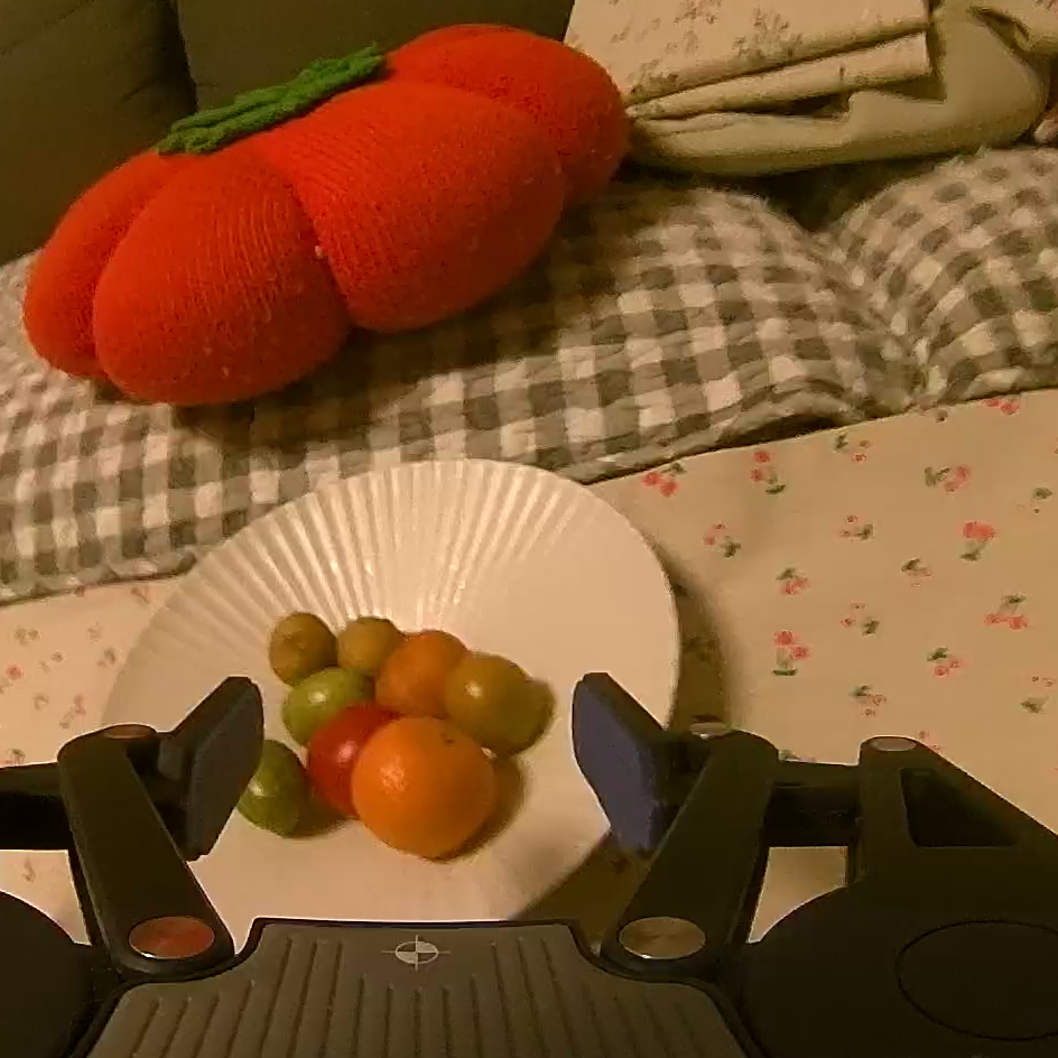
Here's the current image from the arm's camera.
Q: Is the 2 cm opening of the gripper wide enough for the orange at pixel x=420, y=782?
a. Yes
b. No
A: b. No
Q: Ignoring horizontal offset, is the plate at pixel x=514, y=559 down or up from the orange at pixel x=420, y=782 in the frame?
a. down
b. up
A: b. up
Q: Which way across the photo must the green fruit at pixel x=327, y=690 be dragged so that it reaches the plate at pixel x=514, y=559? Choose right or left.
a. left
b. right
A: b. right
